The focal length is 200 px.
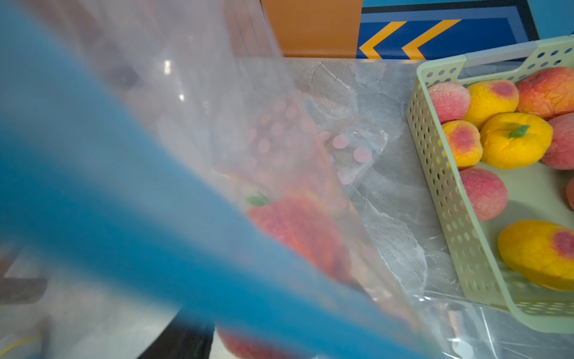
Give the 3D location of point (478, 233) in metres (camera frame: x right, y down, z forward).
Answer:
(0.192, 0.052, 0.195)

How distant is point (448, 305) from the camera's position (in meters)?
0.24

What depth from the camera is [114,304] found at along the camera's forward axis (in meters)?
0.33

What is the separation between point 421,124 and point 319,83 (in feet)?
0.69

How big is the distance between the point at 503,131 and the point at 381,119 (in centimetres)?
15.3

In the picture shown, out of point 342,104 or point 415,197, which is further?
point 342,104

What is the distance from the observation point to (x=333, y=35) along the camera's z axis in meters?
0.43

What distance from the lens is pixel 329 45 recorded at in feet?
1.50

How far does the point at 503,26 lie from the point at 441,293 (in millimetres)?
418

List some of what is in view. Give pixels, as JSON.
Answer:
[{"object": "red peach", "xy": [245, 346]}]

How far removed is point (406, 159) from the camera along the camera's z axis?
0.32m

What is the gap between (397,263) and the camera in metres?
0.27

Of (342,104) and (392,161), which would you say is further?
(342,104)

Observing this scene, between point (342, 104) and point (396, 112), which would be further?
point (342, 104)

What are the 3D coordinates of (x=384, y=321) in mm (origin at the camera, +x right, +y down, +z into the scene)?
(129, 169, 250)

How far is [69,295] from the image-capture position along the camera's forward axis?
356 millimetres

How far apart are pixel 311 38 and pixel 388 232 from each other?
1.340ft

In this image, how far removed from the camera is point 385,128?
1.150ft
